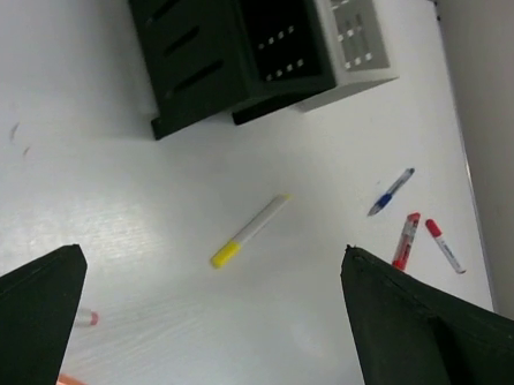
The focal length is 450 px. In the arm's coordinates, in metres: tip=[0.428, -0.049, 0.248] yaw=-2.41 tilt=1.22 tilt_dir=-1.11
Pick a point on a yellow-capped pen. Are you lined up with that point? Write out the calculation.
Yellow-capped pen: at (246, 234)
Going straight down, the gripper lands at: (32, 294)
Error right in the picture ≈ 0.203 m
Error up in the picture ≈ 0.065 m
Picture right, in the arm's axes = (cos(yaw), sin(yaw)) = (cos(-2.41), sin(-2.41)) = (-0.744, -0.668)
Picture up, in the arm's axes = (-sin(yaw), cos(yaw)) = (0.668, -0.744)
Move = error right × picture right + error up × picture up = 0.203 × (-0.744, -0.668) + 0.065 × (0.668, -0.744) = (-0.108, -0.184) m
Goal = tip + move = (0.428, -0.049) + (-0.108, -0.184) = (0.320, -0.233) m
Length of the move = √((-0.108)² + (-0.184)²) = 0.213 m
Lined up (within 0.02 m)? 0.213 ≥ 0.02, so no
